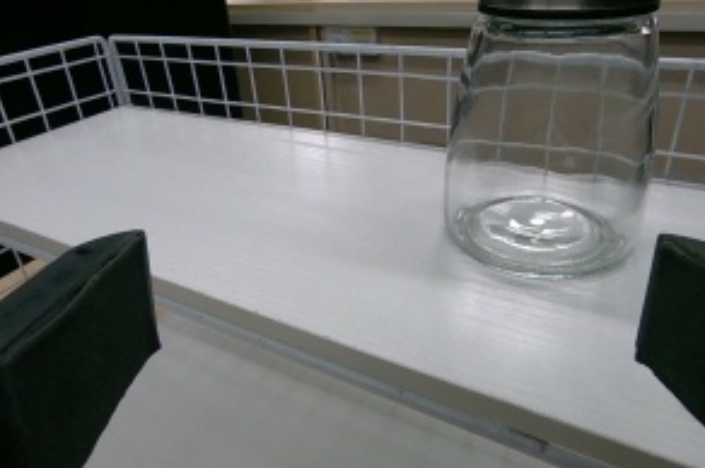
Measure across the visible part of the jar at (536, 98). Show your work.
Real size ≈ 5.8 cm
Edge pixels: (457, 91), (654, 109)
Apparent size = √((654 − 457)² + (109 − 91)²) = 198 px
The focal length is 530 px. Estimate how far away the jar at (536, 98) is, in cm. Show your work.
Distance = focal length × real size ÷ apparent size = 530 × 5.8 ÷ 198 = 15.5 cm
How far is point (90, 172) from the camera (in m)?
0.283
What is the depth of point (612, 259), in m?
0.167
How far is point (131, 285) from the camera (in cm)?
8.5
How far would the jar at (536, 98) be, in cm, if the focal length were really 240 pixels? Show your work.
Distance = focal length × real size ÷ apparent size = 240 × 5.8 ÷ 198 = 7.0 cm
